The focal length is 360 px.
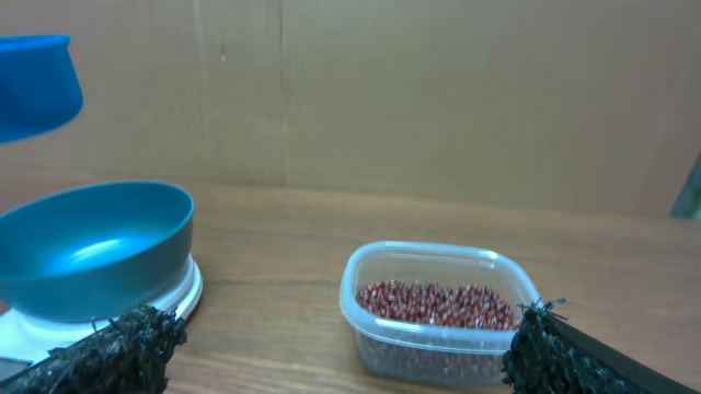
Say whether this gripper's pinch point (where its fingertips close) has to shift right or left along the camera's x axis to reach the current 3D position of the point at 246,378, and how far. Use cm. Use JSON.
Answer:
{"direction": "left", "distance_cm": 8.2}

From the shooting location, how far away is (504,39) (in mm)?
521

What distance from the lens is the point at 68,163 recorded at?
68.5cm

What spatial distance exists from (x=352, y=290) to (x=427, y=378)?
0.090 metres

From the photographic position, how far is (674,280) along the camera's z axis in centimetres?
42.7

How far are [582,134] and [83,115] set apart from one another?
0.860 m

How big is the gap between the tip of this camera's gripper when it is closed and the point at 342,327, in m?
0.265

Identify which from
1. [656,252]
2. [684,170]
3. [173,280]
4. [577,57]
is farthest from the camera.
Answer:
[684,170]

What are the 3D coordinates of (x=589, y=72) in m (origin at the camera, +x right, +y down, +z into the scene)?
(0.362, -0.183, 0.525)

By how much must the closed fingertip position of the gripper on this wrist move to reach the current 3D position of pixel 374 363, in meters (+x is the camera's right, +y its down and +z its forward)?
(0.022, 0.101, 0.190)

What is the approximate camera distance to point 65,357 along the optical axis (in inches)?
2.51

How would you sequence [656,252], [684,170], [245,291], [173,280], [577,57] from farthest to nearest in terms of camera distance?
[684,170] > [577,57] > [656,252] > [245,291] > [173,280]

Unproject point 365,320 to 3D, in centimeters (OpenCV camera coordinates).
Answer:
(1.3, 9.0, 25.6)

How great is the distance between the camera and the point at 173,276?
0.317 meters

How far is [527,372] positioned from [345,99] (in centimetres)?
53.1

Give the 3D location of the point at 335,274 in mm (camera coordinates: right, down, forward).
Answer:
(-13, 93, 418)

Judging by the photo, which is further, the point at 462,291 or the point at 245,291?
the point at 245,291

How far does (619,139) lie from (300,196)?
523 millimetres

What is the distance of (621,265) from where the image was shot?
45.3cm

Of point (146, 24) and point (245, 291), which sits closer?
point (245, 291)

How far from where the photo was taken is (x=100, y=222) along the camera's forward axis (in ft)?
1.252

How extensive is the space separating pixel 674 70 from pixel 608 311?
0.390m

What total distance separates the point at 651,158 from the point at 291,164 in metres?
0.590

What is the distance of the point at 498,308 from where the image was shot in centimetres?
31.1

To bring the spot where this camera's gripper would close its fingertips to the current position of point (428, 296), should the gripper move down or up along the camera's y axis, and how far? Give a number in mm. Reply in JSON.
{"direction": "down", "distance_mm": 58}

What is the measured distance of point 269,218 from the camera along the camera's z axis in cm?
53.9

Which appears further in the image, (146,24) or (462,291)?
(146,24)
